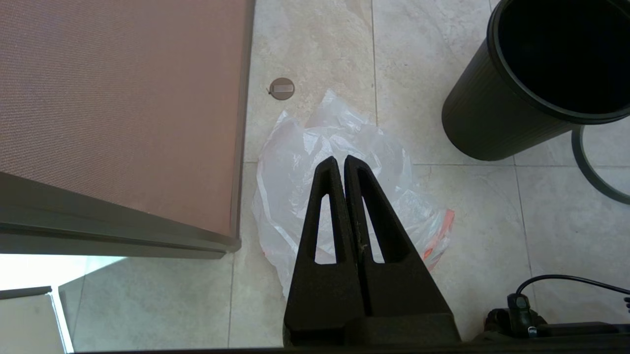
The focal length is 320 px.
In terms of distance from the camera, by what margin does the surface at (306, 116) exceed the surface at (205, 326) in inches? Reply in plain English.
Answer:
From the camera, the surface at (306, 116) is more distant than the surface at (205, 326) by 5.2 inches.
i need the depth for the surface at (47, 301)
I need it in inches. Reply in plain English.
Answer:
Looking through the camera, the surface at (47, 301) is about 23.2 inches away.
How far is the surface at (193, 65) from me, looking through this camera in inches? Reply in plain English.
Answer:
Measured from the camera, the surface at (193, 65) is 16.9 inches away.
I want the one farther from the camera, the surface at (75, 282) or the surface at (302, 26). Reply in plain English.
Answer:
When the surface at (75, 282) and the surface at (302, 26) are compared by camera distance, the farther is the surface at (302, 26).
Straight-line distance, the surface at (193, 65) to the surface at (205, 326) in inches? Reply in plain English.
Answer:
Between the surface at (193, 65) and the surface at (205, 326), the distance is 18.5 inches.
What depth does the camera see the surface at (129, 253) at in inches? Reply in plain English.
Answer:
From the viewpoint of this photo, the surface at (129, 253) is 13.0 inches away.
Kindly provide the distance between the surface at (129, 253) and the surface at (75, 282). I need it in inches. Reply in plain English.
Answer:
Between the surface at (129, 253) and the surface at (75, 282), the distance is 16.8 inches.
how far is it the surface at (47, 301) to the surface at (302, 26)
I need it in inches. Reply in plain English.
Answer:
The surface at (302, 26) lies at a distance from the surface at (47, 301) of about 31.3 inches.
